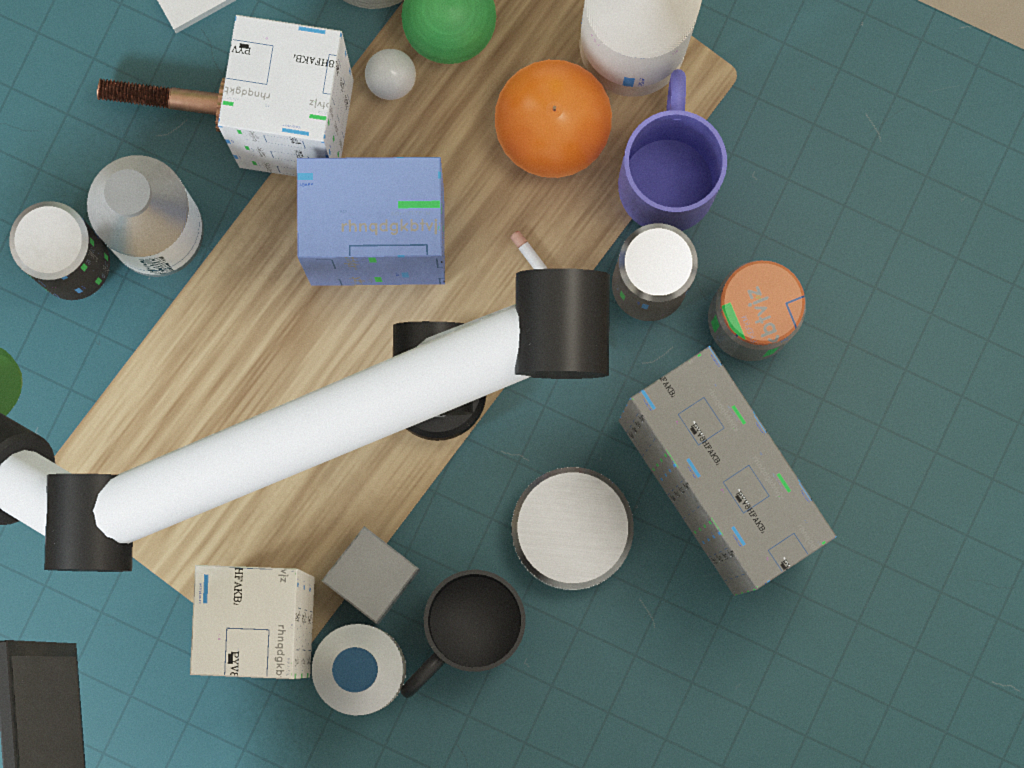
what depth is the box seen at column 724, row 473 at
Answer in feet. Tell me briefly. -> 7.0 feet, roughly.
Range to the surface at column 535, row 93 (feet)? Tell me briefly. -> It's roughly 7.5 feet from the lens.
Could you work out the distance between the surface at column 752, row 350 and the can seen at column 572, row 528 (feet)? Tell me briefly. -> 0.6 feet
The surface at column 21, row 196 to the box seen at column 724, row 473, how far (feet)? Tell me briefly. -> Approximately 1.9 feet.
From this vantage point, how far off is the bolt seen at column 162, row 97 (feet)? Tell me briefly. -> I'd say 7.6 feet.
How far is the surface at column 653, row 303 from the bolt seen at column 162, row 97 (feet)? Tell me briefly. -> roughly 1.3 feet
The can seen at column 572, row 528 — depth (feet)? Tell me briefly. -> 7.5 feet, roughly.
